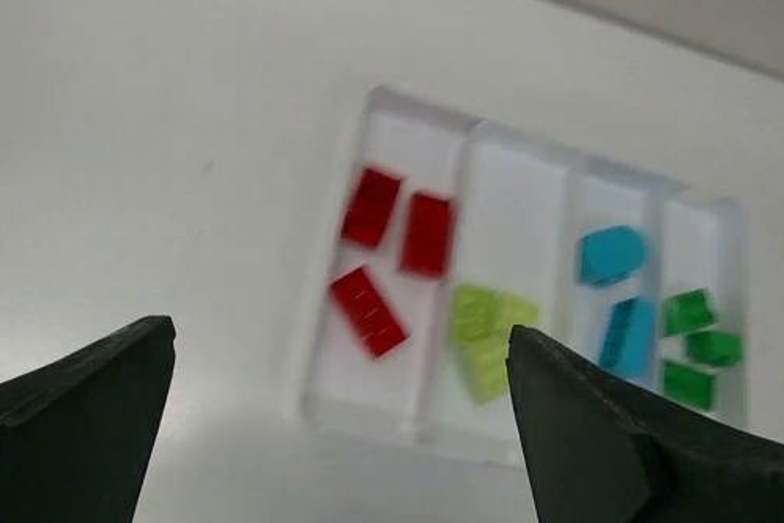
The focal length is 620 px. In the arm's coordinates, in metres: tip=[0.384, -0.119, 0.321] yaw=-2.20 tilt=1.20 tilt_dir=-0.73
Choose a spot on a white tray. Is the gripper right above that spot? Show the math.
White tray: at (531, 194)
Where the gripper would land: (249, 418)
Gap right in the image ≈ 0.229 m
Gap up in the image ≈ 0.192 m
Image right, in the arm's axes = (cos(yaw), sin(yaw)) = (cos(-2.20), sin(-2.20)) = (-0.589, -0.808)
Image up, in the arm's axes = (-sin(yaw), cos(yaw)) = (0.808, -0.589)
Move = gap right × image right + gap up × image up = 0.229 × (-0.589, -0.808) + 0.192 × (0.808, -0.589) = (0.020, -0.298) m
Target = tip + move = (0.384, -0.119) + (0.020, -0.298) = (0.404, -0.417) m
Length of the move = √(0.020² + (-0.298)²) = 0.299 m
Lined up (within 0.02 m)? 0.299 ≥ 0.02, so no
